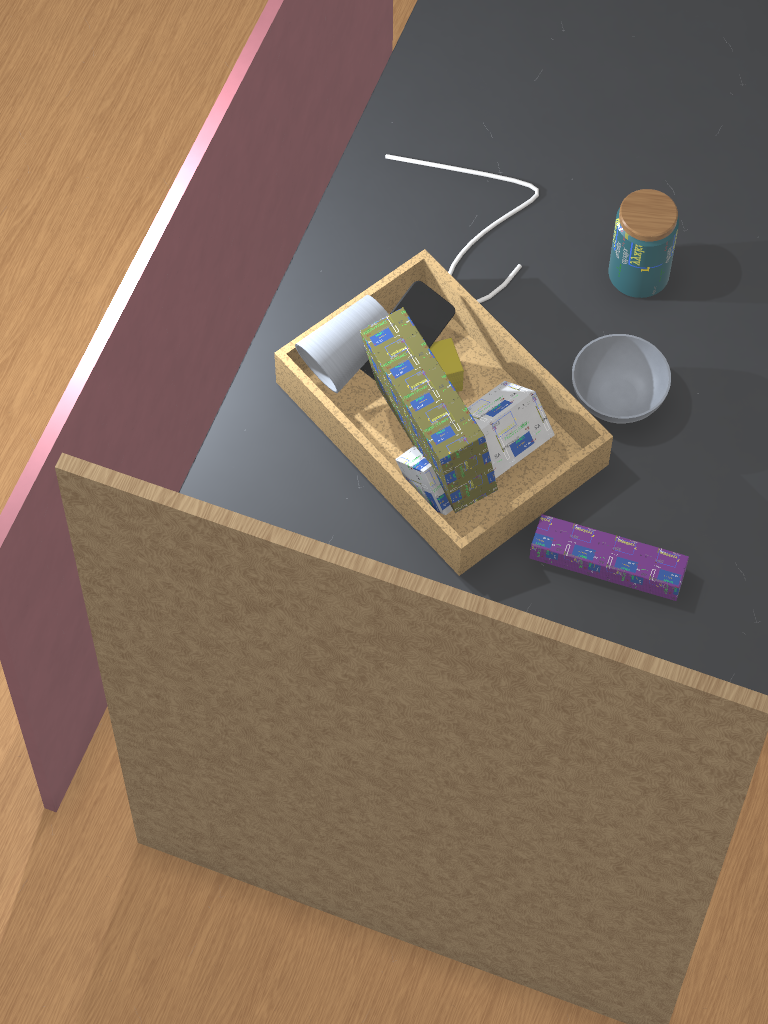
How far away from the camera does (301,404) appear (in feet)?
11.191

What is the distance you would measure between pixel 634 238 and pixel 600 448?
0.971 feet

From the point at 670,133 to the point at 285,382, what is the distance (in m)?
0.694

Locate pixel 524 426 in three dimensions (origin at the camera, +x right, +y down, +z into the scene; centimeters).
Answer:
(18.3, -11.1, 332.1)

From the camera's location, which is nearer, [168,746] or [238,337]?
[168,746]

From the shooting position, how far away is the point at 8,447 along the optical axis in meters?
4.181

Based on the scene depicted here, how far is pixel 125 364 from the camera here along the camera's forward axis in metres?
3.455

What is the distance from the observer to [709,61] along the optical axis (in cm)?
370.6

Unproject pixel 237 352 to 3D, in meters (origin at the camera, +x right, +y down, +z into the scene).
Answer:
(-0.230, -0.251, 4.018)

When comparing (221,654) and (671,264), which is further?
(671,264)

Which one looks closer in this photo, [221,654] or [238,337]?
[221,654]

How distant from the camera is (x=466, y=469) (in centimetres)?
320.4

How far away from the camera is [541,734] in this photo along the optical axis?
2.967m

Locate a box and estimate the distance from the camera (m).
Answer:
(429, 409), 3.183 m

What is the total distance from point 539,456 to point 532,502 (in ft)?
0.371

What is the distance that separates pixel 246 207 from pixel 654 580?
0.933 meters

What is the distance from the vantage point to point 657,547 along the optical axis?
3.282 metres

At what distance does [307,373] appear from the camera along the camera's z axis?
3.446 m
